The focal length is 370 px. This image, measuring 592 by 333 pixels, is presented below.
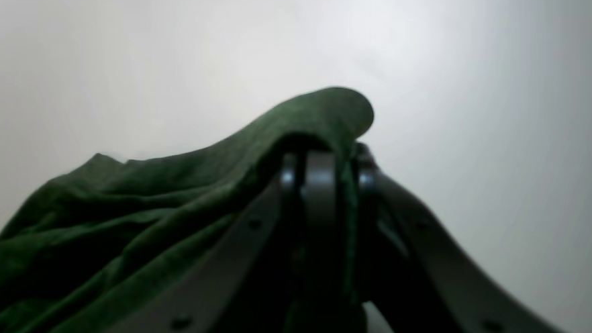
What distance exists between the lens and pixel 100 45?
0.742 feet

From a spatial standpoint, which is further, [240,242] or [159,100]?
[159,100]

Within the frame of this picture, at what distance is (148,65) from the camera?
0.699 feet

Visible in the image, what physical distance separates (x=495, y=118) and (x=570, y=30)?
0.06m

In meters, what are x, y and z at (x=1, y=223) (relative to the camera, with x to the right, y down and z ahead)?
(-0.148, 0.030, 0.201)

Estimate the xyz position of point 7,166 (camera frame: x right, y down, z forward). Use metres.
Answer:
(-0.152, 0.001, 0.213)

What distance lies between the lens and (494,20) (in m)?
0.17

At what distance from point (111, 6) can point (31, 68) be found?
58mm

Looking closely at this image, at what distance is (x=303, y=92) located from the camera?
18.4 centimetres

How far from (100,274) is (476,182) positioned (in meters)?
0.16

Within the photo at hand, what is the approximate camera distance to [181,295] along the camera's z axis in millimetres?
65

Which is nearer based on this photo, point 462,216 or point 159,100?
point 462,216

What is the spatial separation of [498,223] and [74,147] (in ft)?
0.69

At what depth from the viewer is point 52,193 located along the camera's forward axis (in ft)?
0.56

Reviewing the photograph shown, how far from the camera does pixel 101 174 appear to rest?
0.17m

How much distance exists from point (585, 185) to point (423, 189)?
0.217 feet

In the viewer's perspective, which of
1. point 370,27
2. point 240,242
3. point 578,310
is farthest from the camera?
point 370,27

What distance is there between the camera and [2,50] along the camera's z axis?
0.800ft

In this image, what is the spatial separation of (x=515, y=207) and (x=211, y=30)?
6.95 inches

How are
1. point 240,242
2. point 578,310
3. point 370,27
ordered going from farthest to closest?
1. point 370,27
2. point 578,310
3. point 240,242

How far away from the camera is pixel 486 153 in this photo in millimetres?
153

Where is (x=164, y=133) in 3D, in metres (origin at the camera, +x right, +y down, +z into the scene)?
(-0.065, -0.016, 0.196)

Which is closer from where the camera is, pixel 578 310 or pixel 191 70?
pixel 578 310
